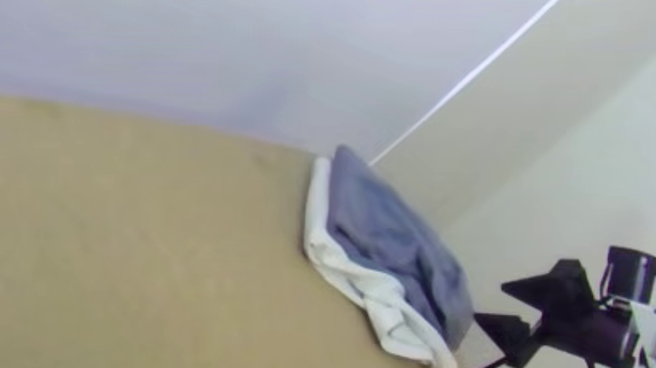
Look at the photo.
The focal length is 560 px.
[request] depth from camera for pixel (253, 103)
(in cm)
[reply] ~88.1 cm
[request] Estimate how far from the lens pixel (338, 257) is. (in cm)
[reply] ~66.2 cm
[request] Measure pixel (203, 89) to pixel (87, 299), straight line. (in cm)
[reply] ~46.1 cm
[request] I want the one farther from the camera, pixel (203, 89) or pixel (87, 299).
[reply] Pixel (203, 89)
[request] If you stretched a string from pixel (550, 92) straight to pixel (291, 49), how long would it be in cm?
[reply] ~101.2 cm
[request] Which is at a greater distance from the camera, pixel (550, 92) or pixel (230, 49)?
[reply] Pixel (550, 92)
